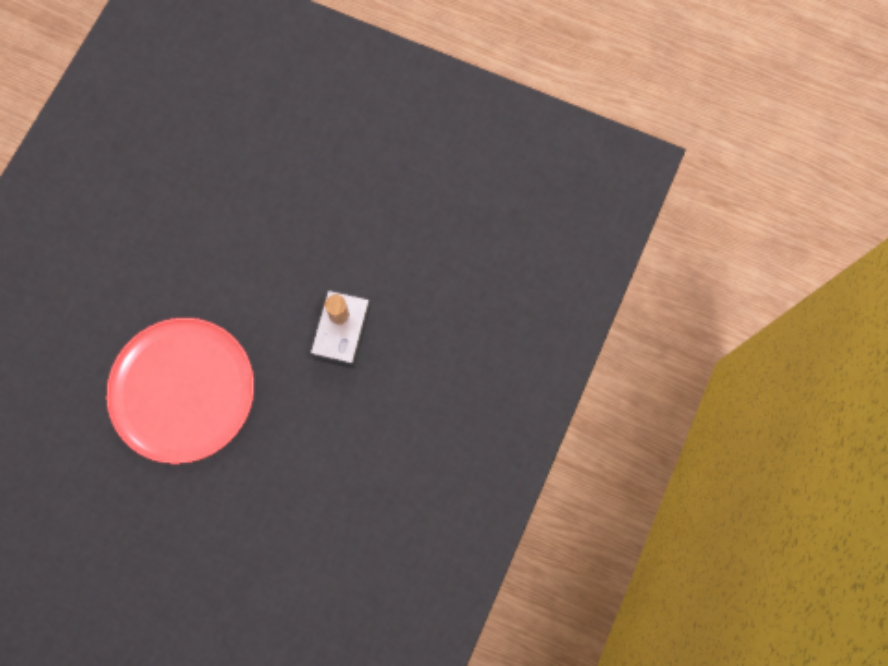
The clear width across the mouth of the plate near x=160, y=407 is 0.15 m.
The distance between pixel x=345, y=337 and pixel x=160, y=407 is 0.21 m.
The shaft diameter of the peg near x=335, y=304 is 0.02 m.
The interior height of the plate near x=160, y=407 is 0.01 m.
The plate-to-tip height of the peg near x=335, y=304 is 0.04 m.
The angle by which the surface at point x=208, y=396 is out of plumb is 90°.
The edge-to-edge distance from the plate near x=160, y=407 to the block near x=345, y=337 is 0.07 m.
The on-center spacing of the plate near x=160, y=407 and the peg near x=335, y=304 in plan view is 0.19 m.
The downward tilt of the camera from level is 75°.
